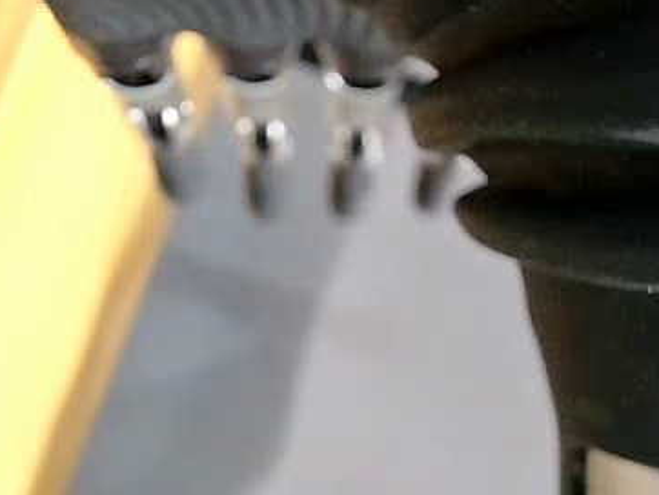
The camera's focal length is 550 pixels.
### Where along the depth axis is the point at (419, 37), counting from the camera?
76 mm from the camera.

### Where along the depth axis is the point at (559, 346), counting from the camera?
85 mm from the camera.

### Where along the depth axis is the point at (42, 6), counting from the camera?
259 mm from the camera.

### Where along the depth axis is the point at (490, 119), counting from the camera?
68 mm from the camera.

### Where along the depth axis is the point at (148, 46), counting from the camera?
112 mm from the camera.

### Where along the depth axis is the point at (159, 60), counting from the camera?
120 mm from the camera.

